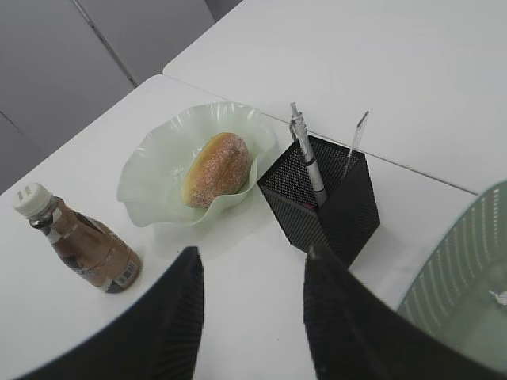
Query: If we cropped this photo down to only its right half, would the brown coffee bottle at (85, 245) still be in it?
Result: No
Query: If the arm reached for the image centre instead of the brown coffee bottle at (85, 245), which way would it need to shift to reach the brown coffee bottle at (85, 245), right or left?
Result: Left
